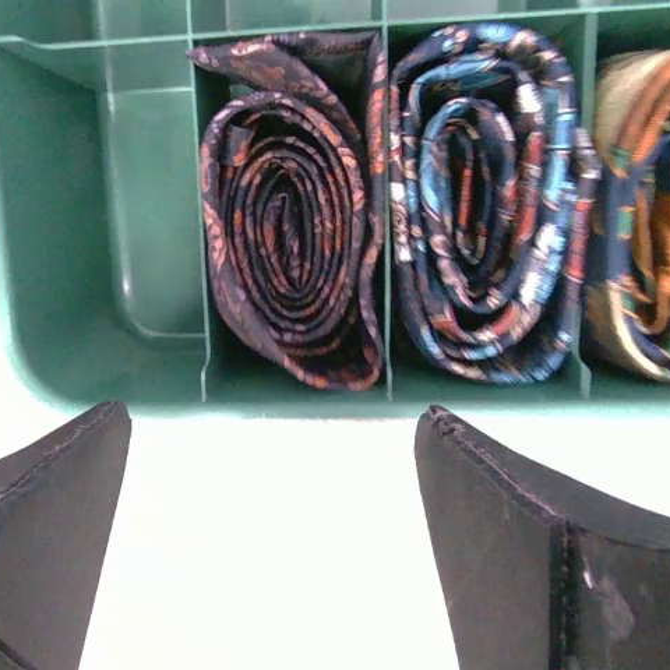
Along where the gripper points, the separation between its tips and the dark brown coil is 8 cm.
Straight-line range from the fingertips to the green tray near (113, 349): 12 cm.
